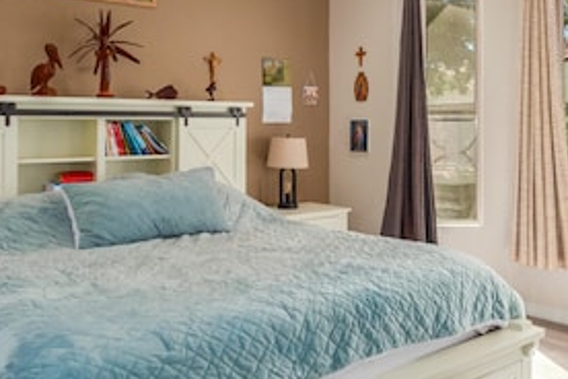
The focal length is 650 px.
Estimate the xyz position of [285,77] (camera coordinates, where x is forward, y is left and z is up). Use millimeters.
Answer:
(4645, -14, 823)

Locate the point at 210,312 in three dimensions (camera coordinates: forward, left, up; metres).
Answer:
(1.91, 0.20, -0.34)

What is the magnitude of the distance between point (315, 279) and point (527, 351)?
0.99 m

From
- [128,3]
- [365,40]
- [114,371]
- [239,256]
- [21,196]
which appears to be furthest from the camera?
[365,40]

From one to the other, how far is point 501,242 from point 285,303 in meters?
2.79

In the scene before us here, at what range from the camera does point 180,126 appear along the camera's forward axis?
3.91 meters

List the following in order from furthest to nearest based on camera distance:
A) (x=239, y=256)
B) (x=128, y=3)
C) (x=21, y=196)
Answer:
(x=128, y=3), (x=21, y=196), (x=239, y=256)

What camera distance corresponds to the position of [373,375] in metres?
2.15

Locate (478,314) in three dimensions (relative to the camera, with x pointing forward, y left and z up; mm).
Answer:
(2480, -745, -467)

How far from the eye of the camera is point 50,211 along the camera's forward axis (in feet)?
10.2

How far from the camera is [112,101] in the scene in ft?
11.7

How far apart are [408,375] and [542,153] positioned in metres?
2.33

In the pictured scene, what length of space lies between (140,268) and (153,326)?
0.77m

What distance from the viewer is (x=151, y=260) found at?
2668 millimetres

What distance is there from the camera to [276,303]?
6.58 feet

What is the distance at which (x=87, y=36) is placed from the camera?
3.72 metres

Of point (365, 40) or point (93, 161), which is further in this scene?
point (365, 40)

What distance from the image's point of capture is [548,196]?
399 centimetres

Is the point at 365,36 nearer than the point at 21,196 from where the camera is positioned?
No

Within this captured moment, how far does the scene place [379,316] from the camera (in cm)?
215

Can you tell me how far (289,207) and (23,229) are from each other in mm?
1880

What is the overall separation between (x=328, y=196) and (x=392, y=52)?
122 centimetres

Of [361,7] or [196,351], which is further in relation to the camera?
[361,7]
